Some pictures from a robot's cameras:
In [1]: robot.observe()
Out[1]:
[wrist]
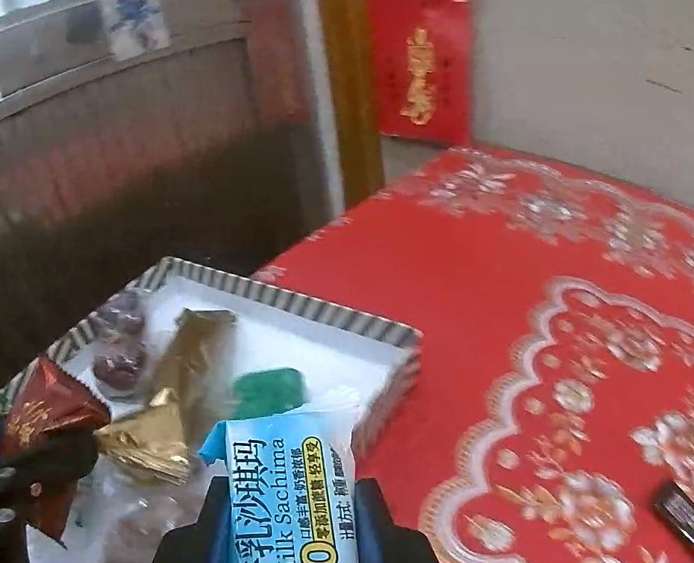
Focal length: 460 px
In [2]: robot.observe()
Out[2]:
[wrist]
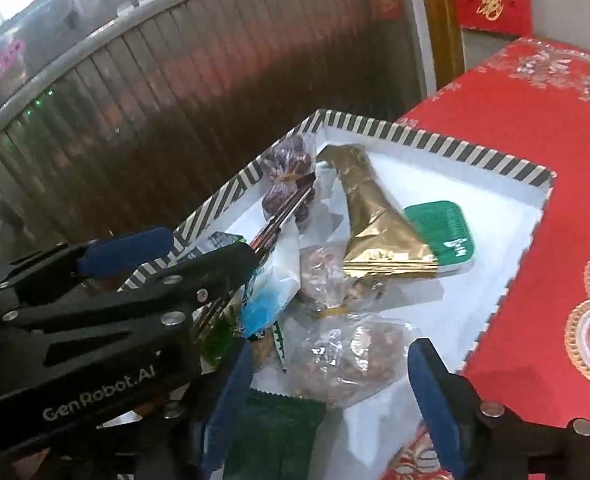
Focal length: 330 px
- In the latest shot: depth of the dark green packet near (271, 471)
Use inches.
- The dark green packet near (271, 471) sits about 5 inches away.
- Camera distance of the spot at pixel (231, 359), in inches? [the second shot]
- About 4 inches from the camera.
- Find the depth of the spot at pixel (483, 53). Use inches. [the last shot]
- Roughly 22 inches.
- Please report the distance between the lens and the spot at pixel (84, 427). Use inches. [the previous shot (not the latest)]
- Maybe 6 inches.
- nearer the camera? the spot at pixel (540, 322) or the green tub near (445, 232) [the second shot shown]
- The spot at pixel (540, 322) is closer to the camera.
